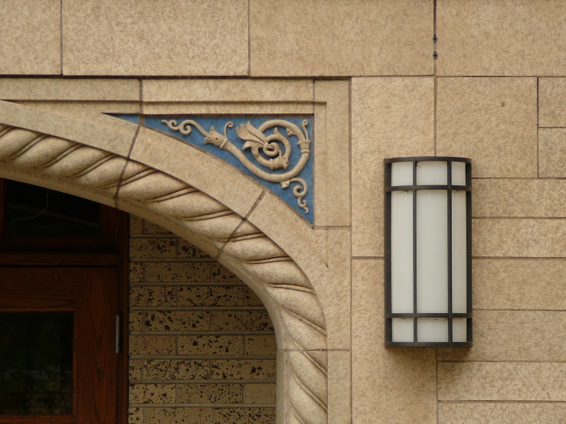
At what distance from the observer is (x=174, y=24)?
722cm

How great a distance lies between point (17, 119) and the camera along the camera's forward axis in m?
7.02

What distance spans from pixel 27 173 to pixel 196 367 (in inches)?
94.9

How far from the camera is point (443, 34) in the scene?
24.0 ft

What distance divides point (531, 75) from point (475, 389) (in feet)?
4.72

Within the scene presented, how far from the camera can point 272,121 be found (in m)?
7.27

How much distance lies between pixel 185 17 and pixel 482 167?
1495 millimetres

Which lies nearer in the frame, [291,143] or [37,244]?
[291,143]

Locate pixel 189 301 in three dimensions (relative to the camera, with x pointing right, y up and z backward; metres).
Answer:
(-0.54, -0.52, -9.40)

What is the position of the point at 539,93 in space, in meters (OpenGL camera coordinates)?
(1.16, 0.53, -7.29)

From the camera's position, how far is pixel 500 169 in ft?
23.8

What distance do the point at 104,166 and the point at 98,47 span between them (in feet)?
1.77

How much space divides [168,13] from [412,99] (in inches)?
45.8

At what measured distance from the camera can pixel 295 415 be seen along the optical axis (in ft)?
23.7

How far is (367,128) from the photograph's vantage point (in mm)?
7238

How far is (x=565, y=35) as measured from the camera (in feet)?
24.0

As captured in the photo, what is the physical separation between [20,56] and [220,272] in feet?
8.82

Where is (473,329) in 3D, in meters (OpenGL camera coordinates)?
(0.85, -0.52, -7.15)

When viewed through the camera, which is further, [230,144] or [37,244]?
[37,244]

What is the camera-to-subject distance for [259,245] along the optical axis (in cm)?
719

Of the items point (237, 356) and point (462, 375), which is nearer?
point (462, 375)
